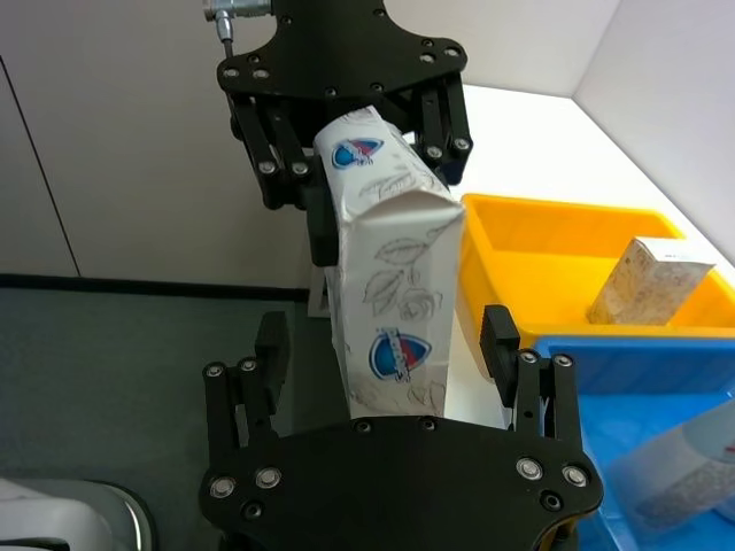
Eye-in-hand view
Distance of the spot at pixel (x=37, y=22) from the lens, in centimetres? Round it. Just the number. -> 77
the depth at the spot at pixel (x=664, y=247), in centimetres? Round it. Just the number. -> 41
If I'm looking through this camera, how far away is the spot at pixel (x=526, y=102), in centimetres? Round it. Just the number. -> 88
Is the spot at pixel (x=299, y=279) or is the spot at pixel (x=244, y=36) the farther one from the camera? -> spot at pixel (x=299, y=279)
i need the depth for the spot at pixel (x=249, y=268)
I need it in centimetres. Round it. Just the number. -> 124
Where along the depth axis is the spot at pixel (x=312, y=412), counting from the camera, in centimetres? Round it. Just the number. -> 109
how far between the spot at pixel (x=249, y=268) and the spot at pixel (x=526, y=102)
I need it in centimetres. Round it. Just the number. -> 79
